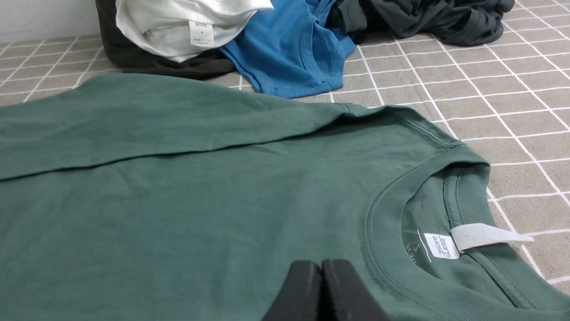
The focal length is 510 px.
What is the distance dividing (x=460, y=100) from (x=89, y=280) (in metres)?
0.37

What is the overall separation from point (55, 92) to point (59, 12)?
21.6cm

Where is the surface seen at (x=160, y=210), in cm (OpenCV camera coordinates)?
(-9.8, 3.9, 40.6)

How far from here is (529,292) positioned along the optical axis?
303 millimetres

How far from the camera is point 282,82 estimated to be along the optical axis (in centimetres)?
56.4

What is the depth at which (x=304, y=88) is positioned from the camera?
1.805 ft

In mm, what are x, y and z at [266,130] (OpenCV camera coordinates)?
(-17, -28, 478)

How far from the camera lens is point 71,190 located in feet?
1.43

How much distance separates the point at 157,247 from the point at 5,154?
21.2cm

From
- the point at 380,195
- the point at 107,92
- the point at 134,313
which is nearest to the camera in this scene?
the point at 134,313

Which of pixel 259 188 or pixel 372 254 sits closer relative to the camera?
pixel 372 254

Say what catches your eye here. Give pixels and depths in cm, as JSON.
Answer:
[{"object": "collar", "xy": [439, 218], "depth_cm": 36.6}]

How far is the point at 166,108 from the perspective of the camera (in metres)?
0.51

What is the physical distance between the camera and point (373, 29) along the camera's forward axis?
0.65 m

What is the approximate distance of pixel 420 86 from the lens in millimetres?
538

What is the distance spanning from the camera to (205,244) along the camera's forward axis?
0.37 m

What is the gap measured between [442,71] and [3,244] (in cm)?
45.2

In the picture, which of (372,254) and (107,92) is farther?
(107,92)
